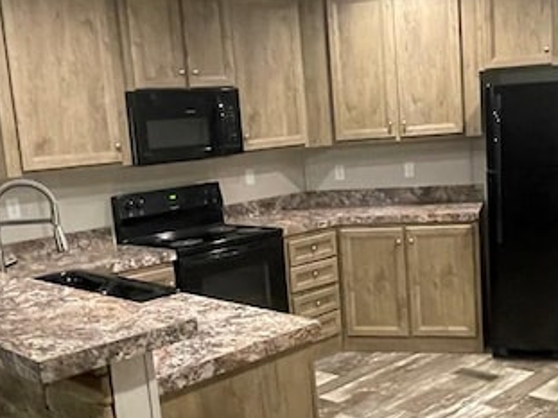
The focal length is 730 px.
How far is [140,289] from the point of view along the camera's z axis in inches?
104

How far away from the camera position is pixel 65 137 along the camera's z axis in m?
3.68

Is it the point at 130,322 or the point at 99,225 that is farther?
the point at 99,225

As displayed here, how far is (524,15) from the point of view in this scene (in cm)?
428

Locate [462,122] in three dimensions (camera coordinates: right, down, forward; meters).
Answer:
(1.14, -0.53, 4.49)

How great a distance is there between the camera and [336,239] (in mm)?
4561

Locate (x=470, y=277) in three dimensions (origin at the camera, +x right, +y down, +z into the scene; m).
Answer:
(1.16, 0.41, 4.31)

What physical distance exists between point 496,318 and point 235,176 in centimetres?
190

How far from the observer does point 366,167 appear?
200 inches

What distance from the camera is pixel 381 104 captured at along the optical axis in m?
4.66

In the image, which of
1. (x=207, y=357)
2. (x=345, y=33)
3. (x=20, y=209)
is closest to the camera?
(x=207, y=357)

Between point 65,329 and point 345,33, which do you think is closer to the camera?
point 65,329

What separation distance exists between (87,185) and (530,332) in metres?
2.68

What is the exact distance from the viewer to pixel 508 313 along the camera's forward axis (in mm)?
4183

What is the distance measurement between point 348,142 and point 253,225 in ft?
2.80

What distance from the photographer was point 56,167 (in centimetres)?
365

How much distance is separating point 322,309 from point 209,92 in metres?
1.49

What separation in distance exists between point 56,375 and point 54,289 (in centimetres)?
73

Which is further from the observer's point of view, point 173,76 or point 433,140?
point 433,140

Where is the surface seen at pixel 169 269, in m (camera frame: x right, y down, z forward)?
(-0.56, 0.31, 3.73)

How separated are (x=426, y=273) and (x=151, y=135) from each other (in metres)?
1.82

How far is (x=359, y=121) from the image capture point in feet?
15.5

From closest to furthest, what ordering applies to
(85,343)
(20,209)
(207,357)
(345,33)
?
(85,343)
(207,357)
(20,209)
(345,33)
